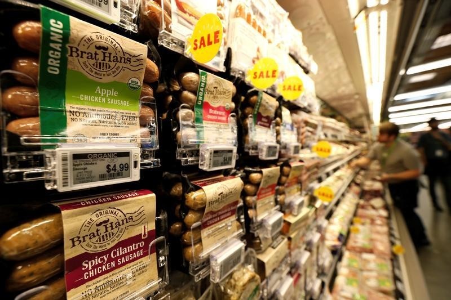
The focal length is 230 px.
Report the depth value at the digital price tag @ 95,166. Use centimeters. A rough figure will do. About 24 cm.
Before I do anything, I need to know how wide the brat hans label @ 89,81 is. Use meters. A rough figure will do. About 0.12 m.
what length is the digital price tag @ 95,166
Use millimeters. About 87 mm.
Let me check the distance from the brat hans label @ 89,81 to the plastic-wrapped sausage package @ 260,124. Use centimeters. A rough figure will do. About 36 cm.
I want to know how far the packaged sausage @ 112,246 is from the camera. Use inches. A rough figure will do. About 11 in.
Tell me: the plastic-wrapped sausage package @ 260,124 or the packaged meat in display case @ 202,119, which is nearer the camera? The packaged meat in display case.
